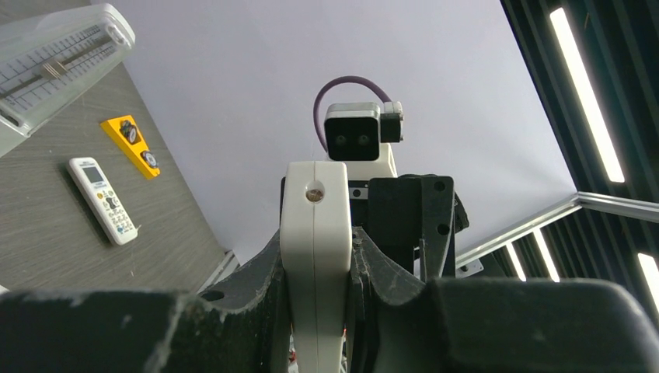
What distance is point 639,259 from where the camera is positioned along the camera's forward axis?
2431 mm

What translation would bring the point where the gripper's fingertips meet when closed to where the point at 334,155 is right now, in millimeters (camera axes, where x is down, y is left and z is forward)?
(-45, -7, 125)

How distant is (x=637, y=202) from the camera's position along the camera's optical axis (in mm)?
751

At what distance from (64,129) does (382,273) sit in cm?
57.1

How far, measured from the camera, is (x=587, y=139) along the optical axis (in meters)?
2.305

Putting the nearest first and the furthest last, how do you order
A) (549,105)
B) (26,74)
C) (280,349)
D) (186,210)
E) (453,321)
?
1. (453,321)
2. (280,349)
3. (26,74)
4. (186,210)
5. (549,105)

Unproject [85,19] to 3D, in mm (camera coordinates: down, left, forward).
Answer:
(-153, 222, 302)

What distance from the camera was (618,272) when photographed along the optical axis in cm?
265.6

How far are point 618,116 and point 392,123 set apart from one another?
2.539m

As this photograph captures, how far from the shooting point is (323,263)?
0.313 feet

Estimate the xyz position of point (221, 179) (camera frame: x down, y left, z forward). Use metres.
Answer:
(-0.019, 0.276, 0.855)

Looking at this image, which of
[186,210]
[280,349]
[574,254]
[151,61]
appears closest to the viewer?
[280,349]

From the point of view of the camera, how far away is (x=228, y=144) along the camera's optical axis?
0.849 meters

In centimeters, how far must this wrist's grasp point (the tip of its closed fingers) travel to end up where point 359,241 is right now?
3.3

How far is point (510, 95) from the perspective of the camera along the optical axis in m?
0.876

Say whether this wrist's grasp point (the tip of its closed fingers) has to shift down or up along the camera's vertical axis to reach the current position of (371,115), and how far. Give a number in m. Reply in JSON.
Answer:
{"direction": "up", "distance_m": 0.072}

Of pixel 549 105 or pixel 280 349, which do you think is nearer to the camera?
pixel 280 349

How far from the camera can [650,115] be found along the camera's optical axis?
191.0cm

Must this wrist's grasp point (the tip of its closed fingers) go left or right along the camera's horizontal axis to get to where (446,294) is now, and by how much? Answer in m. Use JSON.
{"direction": "right", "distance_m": 0.017}

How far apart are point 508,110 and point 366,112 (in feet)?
2.566

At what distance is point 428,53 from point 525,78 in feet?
0.884

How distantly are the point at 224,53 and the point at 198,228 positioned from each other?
1.419ft

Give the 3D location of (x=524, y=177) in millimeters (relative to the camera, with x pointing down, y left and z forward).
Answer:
(-27, -527, 903)

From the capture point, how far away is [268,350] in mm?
68

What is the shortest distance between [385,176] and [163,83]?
0.752m

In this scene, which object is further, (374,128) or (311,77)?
(311,77)
